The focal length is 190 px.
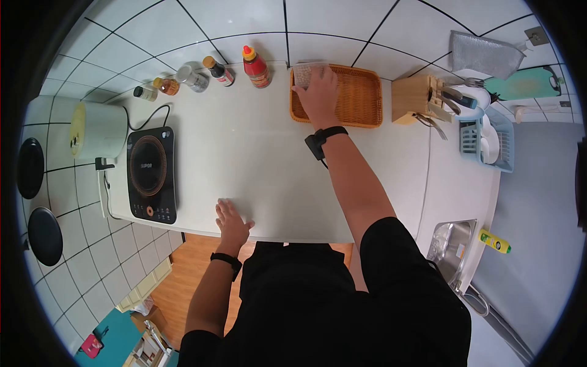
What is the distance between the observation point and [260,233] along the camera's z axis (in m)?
0.634

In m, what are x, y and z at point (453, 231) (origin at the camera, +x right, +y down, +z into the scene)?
(0.999, 0.304, 0.930)

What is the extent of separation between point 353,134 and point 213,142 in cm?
47.5

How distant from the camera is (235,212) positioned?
1.922ft

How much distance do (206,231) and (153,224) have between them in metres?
0.278

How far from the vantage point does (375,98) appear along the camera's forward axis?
1.862ft

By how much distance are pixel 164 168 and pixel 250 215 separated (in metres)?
0.364

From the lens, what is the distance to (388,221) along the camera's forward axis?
0.959ft

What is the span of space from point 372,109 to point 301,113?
0.242m

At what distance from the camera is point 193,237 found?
5.263 ft

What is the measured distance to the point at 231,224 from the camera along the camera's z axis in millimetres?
539

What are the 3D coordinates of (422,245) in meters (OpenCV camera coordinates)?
(0.531, 0.269, 0.691)

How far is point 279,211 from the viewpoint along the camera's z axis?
1.994 feet

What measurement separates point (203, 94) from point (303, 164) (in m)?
0.445

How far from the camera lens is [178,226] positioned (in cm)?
59.5

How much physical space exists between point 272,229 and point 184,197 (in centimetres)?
35.6

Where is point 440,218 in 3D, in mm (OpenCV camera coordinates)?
(614, 148, 671)

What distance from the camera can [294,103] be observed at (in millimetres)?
556
